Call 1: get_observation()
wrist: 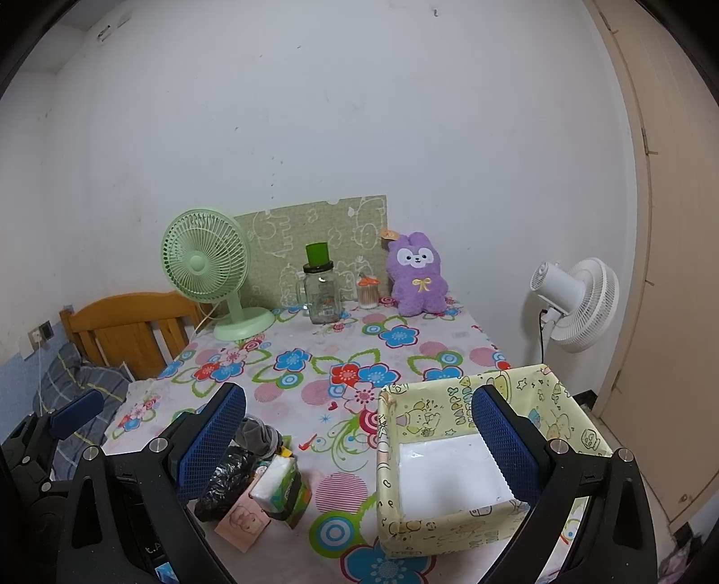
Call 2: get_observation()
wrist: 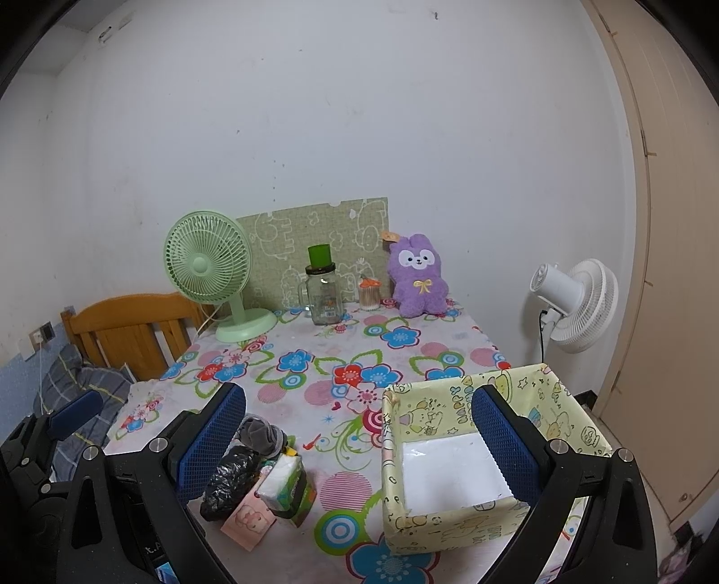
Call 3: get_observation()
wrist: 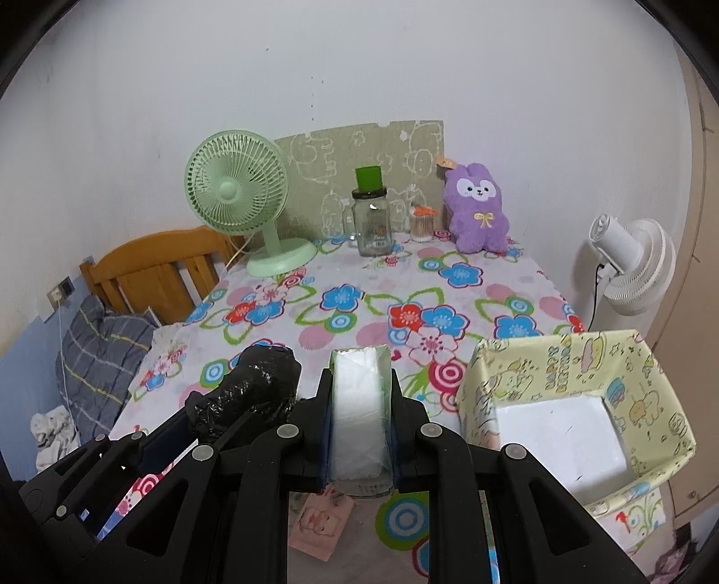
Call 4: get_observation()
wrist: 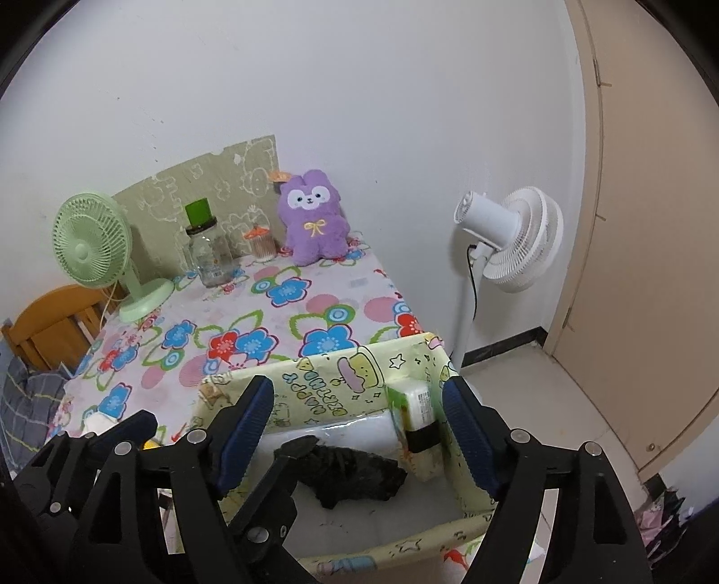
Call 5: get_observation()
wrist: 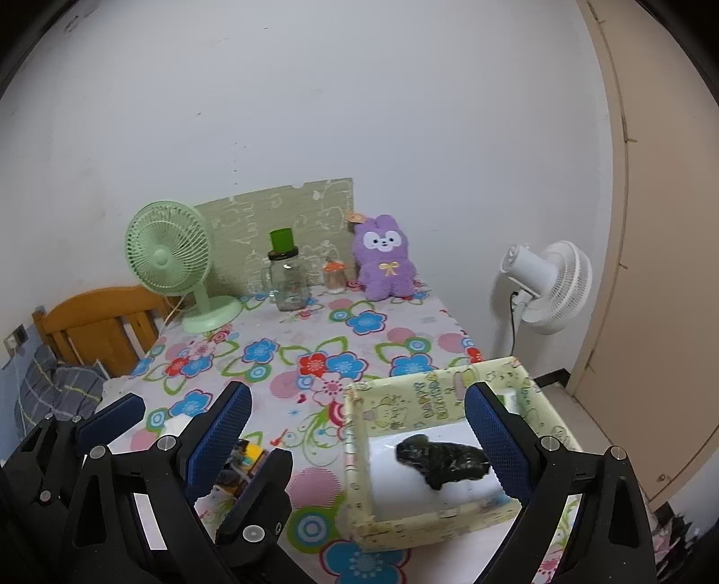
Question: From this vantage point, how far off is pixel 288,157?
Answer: ~0.618 m

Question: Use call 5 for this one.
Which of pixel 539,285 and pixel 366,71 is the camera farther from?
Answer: Pixel 539,285

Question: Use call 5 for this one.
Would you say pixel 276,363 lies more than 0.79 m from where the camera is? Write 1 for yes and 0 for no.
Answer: 0

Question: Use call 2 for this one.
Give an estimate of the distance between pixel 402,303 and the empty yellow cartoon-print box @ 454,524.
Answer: ~0.551 m

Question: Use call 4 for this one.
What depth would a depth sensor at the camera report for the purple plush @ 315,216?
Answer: ~0.545 m

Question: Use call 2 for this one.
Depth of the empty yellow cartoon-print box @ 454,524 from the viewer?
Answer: ~0.138 m

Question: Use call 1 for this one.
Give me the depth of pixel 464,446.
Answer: ~0.280 m

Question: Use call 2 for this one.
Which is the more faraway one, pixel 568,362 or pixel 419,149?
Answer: Pixel 568,362

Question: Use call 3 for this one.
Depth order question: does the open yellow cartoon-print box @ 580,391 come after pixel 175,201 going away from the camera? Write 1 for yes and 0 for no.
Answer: 0

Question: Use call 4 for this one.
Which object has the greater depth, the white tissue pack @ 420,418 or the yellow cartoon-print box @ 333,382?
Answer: The yellow cartoon-print box

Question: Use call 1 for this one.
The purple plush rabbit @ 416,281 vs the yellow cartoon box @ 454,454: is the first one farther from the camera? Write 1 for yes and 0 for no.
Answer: 1

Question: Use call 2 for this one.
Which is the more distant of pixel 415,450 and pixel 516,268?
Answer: Pixel 516,268

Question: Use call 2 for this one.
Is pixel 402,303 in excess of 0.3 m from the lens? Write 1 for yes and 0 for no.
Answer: 1

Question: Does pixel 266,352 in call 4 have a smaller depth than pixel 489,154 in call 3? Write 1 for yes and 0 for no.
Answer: 1

